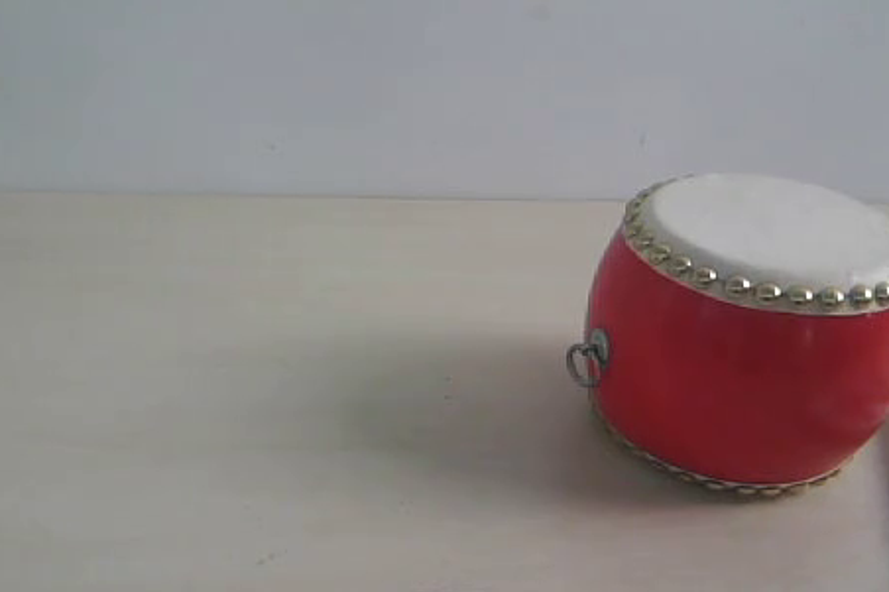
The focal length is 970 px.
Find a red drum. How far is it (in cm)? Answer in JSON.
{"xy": [746, 355], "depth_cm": 37.7}
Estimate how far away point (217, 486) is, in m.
0.411
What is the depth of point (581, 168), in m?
0.682
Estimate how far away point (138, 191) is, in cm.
66.2
